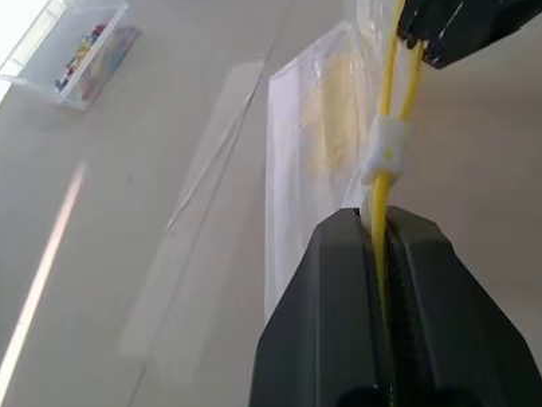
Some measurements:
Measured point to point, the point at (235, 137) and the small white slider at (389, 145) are 20 cm apart.
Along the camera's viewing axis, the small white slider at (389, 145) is 9 cm out.
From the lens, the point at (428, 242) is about 7 cm away.
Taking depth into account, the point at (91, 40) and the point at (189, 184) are 23 cm apart.
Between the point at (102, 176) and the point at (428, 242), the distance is 32 cm.
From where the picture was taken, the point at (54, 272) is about 34 cm away.
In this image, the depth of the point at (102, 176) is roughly 36 cm.
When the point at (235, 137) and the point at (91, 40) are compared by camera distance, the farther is the point at (91, 40).
